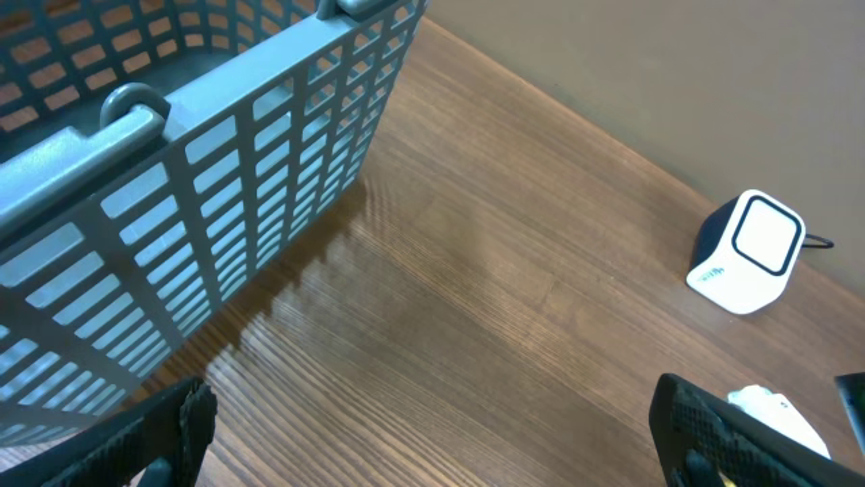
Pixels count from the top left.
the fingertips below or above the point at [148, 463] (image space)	above
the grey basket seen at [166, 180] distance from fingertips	5.7 in
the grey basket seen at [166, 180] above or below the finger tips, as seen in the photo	above
